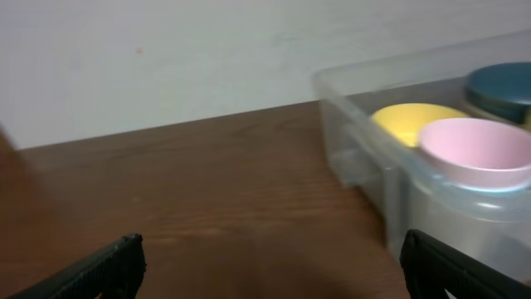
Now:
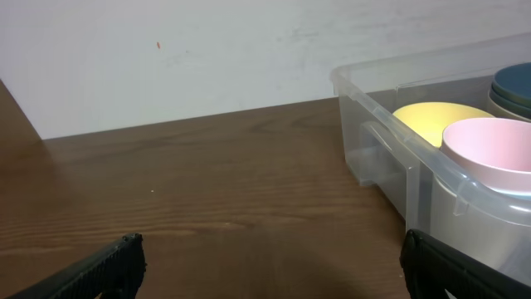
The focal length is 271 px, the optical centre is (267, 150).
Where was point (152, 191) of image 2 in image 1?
[135, 199]
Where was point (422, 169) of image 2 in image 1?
[400, 170]
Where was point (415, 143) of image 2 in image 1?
[391, 144]
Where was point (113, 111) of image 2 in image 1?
[94, 119]
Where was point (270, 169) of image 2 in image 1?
[255, 173]
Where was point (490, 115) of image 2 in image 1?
[463, 115]
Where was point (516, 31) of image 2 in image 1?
[487, 34]
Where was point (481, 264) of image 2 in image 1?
on the gripper
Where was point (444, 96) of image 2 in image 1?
[421, 97]
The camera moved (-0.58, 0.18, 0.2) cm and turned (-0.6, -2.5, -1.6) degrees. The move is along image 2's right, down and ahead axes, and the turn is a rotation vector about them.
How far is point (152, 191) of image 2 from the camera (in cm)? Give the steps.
In image 1: (135, 199)
Lens distortion: small
With the camera's turn undone = (135, 199) rotated by (0.6, 2.5, 1.6) degrees = (148, 192)
Parallax in x = 148 - 152 = -4 px, too small to triangulate
Depth by eye ≈ 41.3 cm
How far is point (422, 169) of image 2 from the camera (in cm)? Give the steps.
In image 1: (400, 170)
Lens distortion: small
With the camera's turn undone = (400, 170) rotated by (0.6, 2.5, 1.6) degrees = (414, 172)
Parallax in x = 414 - 422 = -8 px, too small to triangulate
Depth by eye ≈ 20.9 cm
